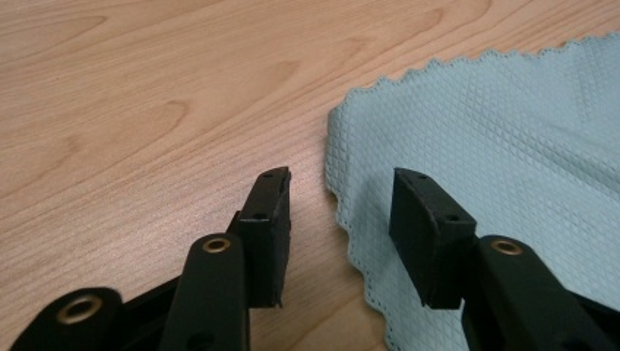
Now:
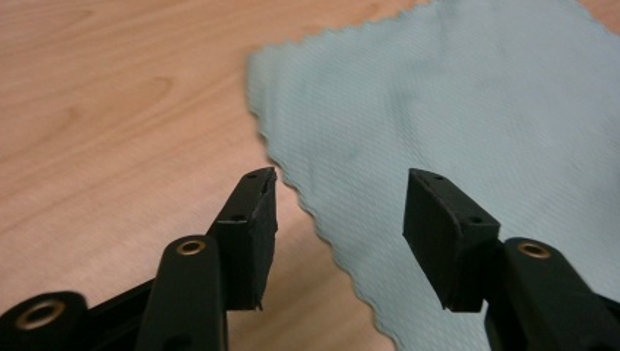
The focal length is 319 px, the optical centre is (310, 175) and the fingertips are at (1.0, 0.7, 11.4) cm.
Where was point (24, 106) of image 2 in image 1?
[19, 133]
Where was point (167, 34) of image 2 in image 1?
[189, 46]
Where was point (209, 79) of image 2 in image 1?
[234, 105]
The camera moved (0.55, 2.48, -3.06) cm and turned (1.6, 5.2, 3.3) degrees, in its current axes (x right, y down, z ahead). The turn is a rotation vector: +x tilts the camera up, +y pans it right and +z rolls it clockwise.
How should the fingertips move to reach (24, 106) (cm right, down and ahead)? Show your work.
Match in image 1: (19, 133)
Lens distortion: small
Corrected for the turn = (19, 133) rotated by (-1.6, -5.2, -3.3) degrees = (-40, 158)
Shift in x = -40 - 24 = -64 px
Pixels from centre = -40 - 310 = -350 px
Depth = (focal length * move right - pixels from centre * move ahead) / shift = (319 * 0.55 - (-350) * (-3.06)) / (-64) = (175.45 - 1071) / (-64) = -895.55 / (-64) = 14.0 cm
Right of the camera: about -12.7 cm
Down from the camera: about -3.1 cm
Offset = (right, down, depth) - fingertips = (-12.7, -3.1, 14.0) - (1.0, 0.7, 11.4) = (-13.7, -3.8, 2.6) cm
Would closing now pinch that exact spot? no
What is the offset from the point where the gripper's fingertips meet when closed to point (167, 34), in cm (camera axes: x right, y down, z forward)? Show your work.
Match in image 1: (189, 46)
Lens distortion: small
Corrected for the turn = (189, 46) rotated by (-1.6, -5.2, -3.3) degrees = (149, 59)
Shift in y = 59 - 34 = 25 px
Pixels from centre = 59 - 175 = -116 px
Depth = (focal length * move down - pixels from centre * move ahead) / shift = (319 * 2.48 - (-116) * (-3.06)) / 25 = (791.12 - 354.96) / 25 = 436.16 / 25 = 17.4 cm
Right of the camera = (x - centre x) * depth / focal length = (167 - 310) * 17.4 / 319 = -7.8 cm
Down from the camera = (y - centre y) * depth / focal length = (34 - 175) * 17.4 / 319 = -7.7 cm
Offset = (right, down, depth) - fingertips = (-7.8, -7.7, 17.4) - (1.0, 0.7, 11.4) = (-8.8, -8.4, 6.0) cm
Would closing now pinch that exact spot? no
